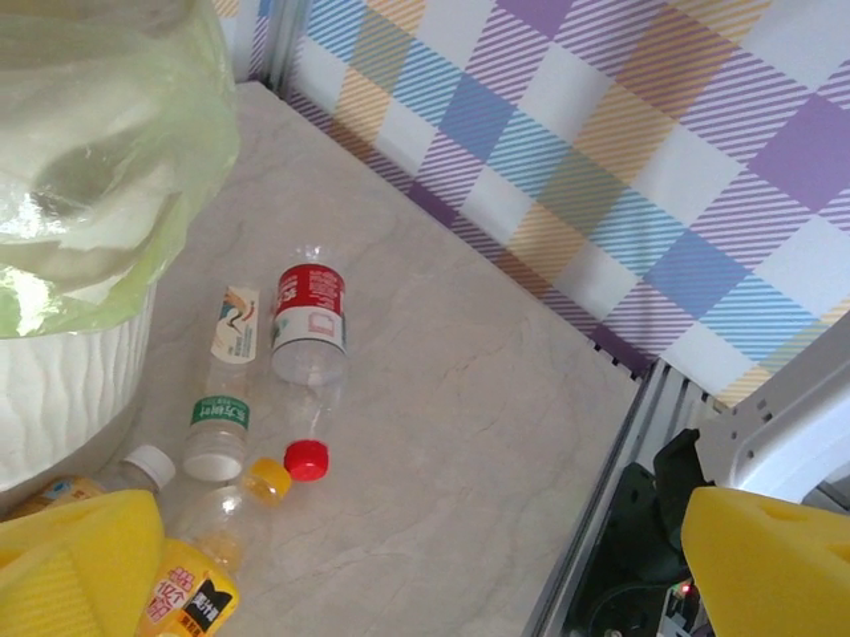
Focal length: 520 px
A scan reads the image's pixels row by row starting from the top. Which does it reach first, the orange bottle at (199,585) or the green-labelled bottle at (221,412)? the green-labelled bottle
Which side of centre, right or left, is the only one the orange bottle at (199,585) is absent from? right
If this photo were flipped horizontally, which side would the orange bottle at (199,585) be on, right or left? right
